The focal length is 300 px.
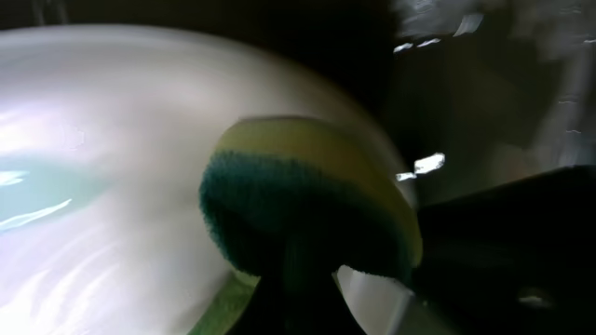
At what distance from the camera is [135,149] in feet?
0.299

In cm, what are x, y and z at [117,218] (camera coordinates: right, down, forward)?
(-5.8, 1.6, 9.7)

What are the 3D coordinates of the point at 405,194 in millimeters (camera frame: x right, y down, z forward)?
(50, 12, 140)

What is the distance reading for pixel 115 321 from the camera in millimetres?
103

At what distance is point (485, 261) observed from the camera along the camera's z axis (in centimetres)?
9.6

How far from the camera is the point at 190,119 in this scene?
0.094 meters

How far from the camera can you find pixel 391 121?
0.122m

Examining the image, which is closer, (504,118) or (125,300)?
(125,300)

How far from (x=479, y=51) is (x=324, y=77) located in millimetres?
74

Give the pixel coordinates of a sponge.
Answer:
(307, 201)

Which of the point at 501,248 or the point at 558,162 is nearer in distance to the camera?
the point at 501,248

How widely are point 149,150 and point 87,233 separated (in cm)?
3.3

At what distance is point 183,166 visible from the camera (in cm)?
9.8

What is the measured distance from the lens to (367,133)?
0.391ft

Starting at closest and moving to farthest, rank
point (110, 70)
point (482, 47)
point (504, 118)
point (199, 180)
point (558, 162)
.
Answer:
point (110, 70), point (199, 180), point (482, 47), point (504, 118), point (558, 162)

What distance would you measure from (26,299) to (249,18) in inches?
4.21

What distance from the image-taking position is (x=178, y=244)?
0.106 meters

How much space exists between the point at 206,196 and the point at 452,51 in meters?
0.111
